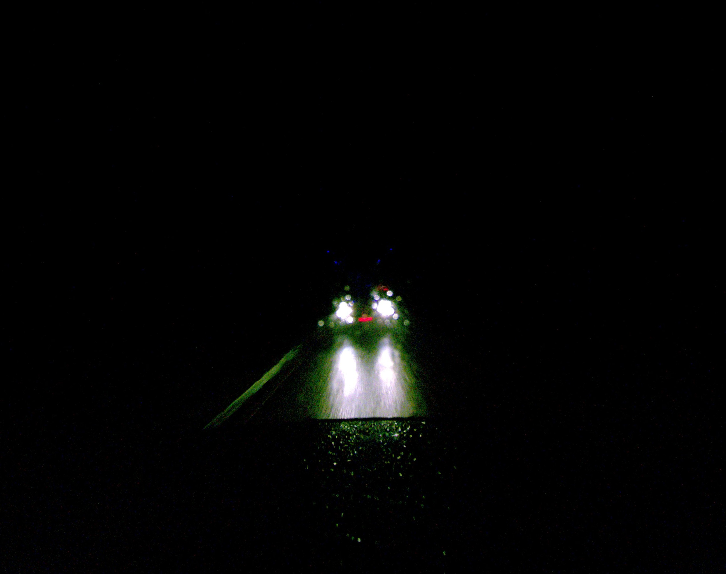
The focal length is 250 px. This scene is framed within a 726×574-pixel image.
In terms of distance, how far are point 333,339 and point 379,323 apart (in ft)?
6.93

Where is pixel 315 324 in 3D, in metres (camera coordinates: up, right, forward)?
(-1.62, -2.29, 11.84)

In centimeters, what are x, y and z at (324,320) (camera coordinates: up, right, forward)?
(-159, -204, 1308)

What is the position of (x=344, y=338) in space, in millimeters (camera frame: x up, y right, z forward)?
(-1689, -711, 8932)

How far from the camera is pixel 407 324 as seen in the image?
11250 mm

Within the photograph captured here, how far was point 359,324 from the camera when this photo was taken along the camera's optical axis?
9149mm

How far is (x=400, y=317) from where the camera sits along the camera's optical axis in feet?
46.2

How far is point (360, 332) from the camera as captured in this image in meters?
9.84

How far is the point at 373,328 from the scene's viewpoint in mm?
9476

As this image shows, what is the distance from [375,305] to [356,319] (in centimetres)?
152

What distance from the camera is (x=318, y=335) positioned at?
9328mm

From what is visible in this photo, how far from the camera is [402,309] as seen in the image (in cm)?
1940

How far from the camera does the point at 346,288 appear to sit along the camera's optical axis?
79.0 meters

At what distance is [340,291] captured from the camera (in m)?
65.7
